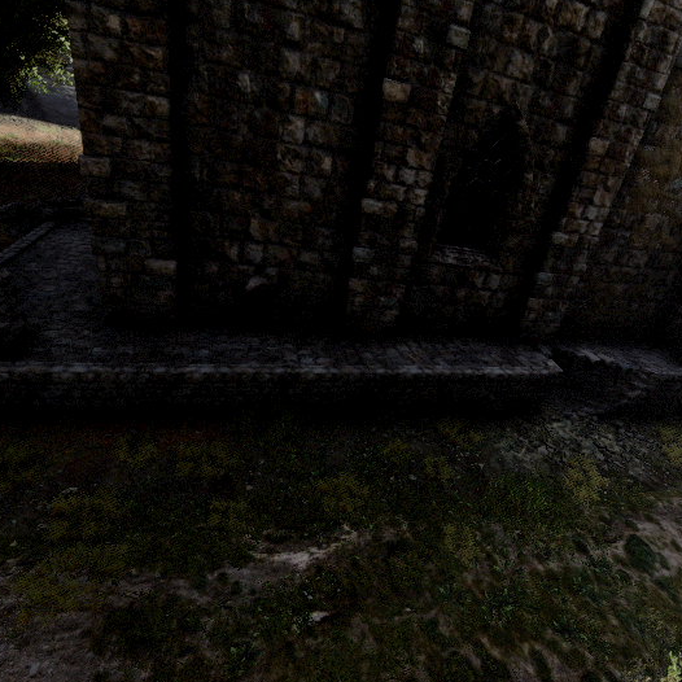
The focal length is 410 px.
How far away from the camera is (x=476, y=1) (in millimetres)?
7030

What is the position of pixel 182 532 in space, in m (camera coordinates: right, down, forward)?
(-2.06, 2.50, 5.51)

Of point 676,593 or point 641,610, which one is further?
point 676,593

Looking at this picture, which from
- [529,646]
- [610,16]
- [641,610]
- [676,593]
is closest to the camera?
[529,646]

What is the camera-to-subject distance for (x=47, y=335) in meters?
7.71

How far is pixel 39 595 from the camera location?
180 inches

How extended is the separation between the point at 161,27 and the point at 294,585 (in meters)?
7.96

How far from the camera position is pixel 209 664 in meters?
4.33

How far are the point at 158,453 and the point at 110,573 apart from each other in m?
2.01

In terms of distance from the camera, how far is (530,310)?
405 inches

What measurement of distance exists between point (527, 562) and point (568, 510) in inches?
67.0

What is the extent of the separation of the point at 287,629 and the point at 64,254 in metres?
10.7

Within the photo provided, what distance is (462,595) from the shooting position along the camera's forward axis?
17.9 ft

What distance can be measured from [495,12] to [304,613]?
9784 millimetres

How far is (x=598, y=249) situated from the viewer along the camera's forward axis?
1030 centimetres

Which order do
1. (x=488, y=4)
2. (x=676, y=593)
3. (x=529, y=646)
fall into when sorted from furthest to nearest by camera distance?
1. (x=488, y=4)
2. (x=676, y=593)
3. (x=529, y=646)

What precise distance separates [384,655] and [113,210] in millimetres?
7649

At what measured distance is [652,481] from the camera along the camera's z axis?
845cm

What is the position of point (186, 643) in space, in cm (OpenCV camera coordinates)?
(-162, 319, 445)

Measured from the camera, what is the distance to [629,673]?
196 inches

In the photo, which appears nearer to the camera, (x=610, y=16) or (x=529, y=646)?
(x=529, y=646)

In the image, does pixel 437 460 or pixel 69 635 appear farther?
pixel 437 460

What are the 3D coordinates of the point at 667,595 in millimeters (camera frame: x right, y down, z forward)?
(4873, 3802, 6056)
